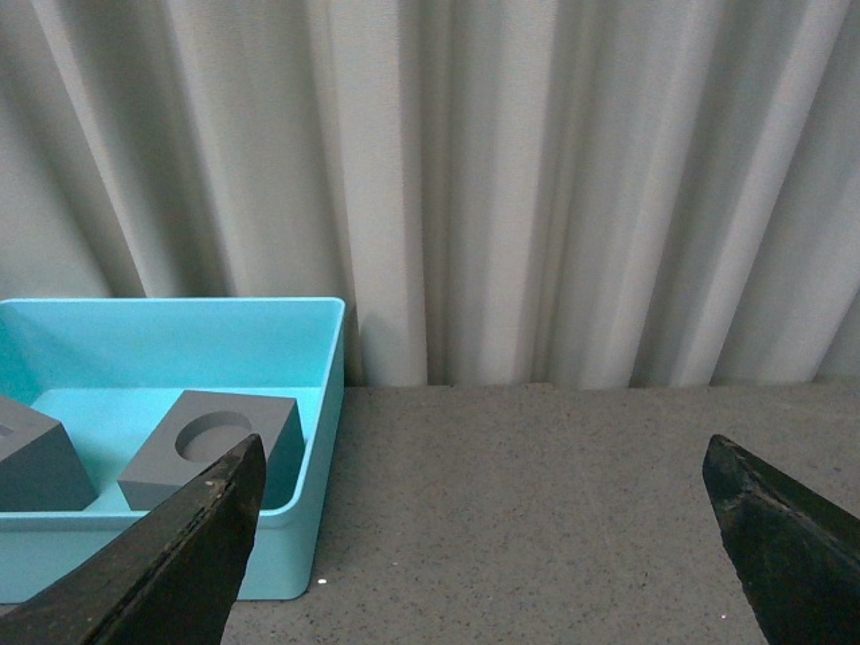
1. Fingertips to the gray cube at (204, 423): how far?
13.4 inches
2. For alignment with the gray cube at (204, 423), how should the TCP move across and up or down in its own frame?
left 6.8 inches; down 7.3 inches
